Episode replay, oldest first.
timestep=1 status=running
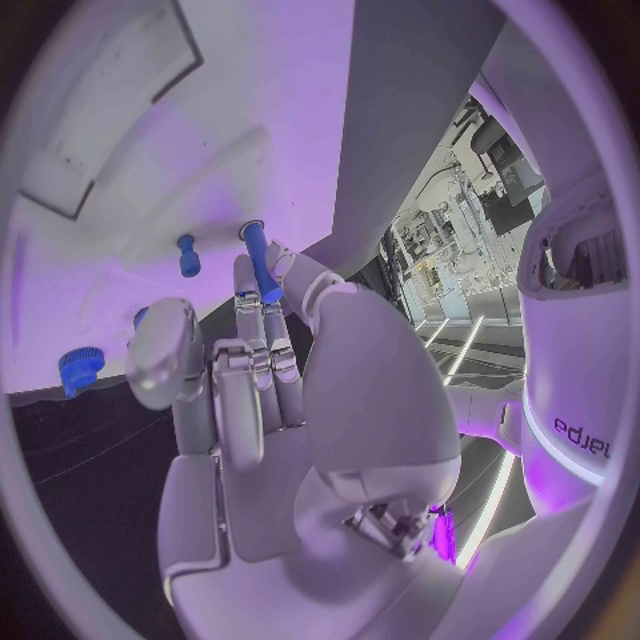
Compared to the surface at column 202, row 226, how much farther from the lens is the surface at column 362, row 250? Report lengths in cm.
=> 31.9 cm
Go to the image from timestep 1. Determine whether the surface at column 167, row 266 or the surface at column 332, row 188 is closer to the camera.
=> the surface at column 167, row 266
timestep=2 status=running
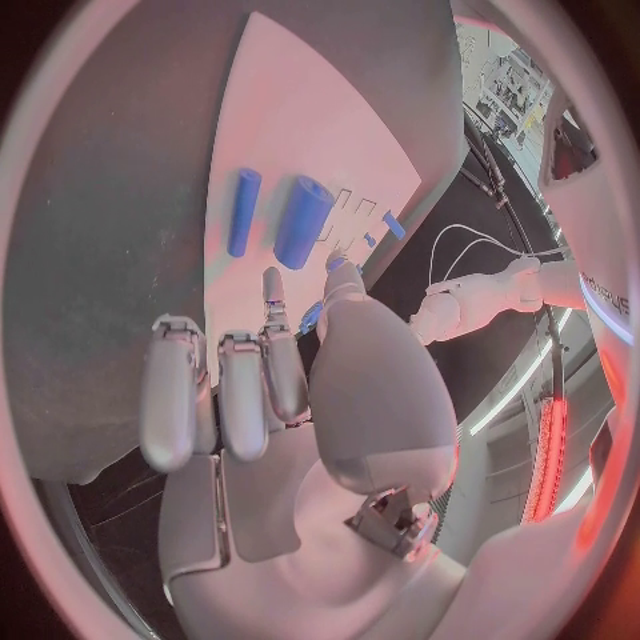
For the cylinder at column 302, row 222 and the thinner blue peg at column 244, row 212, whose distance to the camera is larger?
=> the cylinder
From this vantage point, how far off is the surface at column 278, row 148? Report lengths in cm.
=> 9.7 cm
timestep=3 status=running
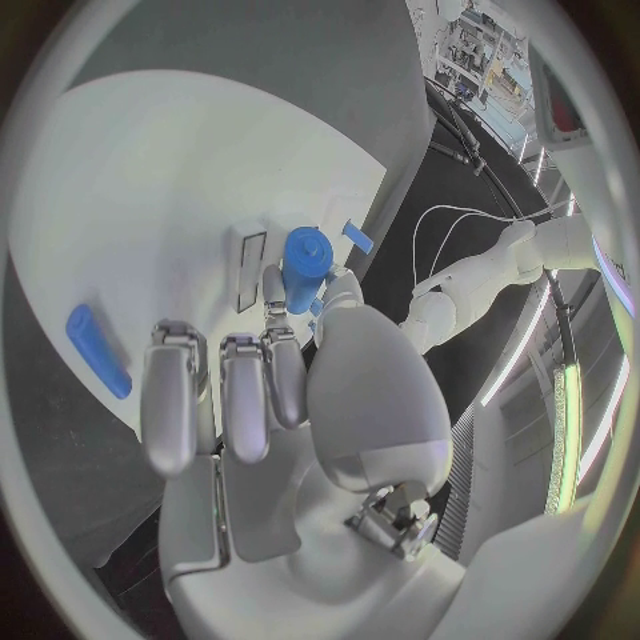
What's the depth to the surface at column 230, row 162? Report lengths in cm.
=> 7.4 cm
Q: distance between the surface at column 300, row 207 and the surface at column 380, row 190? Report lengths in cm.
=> 23.9 cm
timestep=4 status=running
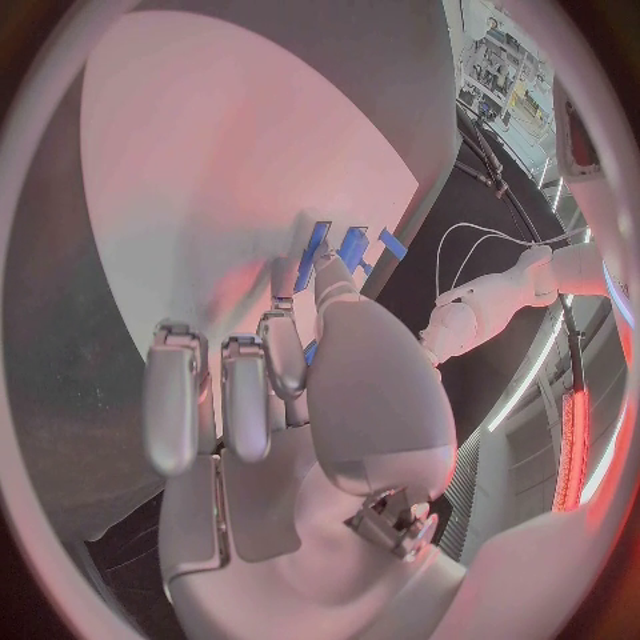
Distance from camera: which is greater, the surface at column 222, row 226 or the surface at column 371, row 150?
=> the surface at column 371, row 150
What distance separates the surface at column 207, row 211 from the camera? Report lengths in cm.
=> 6.7 cm
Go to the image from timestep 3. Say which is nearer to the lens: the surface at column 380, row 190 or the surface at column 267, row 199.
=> the surface at column 267, row 199
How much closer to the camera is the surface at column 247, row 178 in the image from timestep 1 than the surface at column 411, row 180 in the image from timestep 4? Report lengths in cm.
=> 13.5 cm
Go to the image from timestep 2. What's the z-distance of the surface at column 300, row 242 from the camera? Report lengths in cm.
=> 14.1 cm
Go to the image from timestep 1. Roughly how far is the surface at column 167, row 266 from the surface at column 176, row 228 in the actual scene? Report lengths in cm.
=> 3.4 cm
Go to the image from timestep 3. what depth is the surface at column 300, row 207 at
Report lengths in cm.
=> 14.5 cm
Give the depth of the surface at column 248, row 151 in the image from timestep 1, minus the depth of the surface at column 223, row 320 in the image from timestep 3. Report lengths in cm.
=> -6.4 cm
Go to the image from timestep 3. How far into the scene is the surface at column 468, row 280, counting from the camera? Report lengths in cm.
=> 27.6 cm
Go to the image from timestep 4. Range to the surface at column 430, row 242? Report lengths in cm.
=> 62.4 cm
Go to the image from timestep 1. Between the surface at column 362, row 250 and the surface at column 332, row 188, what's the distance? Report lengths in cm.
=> 28.5 cm
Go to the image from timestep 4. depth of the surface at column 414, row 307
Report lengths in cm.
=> 74.6 cm
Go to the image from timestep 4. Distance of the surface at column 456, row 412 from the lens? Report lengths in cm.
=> 83.9 cm
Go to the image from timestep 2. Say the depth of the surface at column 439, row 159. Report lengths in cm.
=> 27.7 cm
